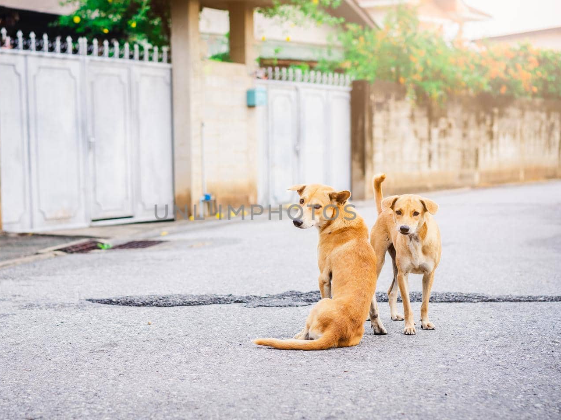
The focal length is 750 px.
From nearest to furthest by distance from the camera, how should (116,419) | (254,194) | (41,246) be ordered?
(116,419)
(41,246)
(254,194)

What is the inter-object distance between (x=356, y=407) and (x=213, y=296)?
292cm

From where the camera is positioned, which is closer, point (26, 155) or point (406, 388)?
point (406, 388)

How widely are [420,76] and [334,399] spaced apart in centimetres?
1583

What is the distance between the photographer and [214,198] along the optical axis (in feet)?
44.0

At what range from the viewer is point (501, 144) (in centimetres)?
2258

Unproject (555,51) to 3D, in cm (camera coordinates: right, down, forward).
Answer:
(952, -550, 2626)

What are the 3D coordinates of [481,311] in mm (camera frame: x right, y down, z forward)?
(1533, 777, 5774)

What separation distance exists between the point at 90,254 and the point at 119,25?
21.5 feet

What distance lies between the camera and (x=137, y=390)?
3.79m

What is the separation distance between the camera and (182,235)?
36.1 feet

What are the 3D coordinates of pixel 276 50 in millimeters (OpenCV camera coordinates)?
(-103, -3926, 18305)

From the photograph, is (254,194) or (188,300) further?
(254,194)

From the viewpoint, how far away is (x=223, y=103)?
13.5 m

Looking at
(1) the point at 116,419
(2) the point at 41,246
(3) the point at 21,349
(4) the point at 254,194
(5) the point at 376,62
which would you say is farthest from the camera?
(5) the point at 376,62

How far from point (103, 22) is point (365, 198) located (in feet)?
22.8

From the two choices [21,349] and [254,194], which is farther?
[254,194]

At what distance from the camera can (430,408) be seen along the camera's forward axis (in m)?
3.56

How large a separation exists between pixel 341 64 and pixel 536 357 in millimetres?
15557

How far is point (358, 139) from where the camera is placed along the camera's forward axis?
16.9m

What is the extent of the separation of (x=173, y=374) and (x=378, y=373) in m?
1.13

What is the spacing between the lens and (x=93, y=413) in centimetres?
346

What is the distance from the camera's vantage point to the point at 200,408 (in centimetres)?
353
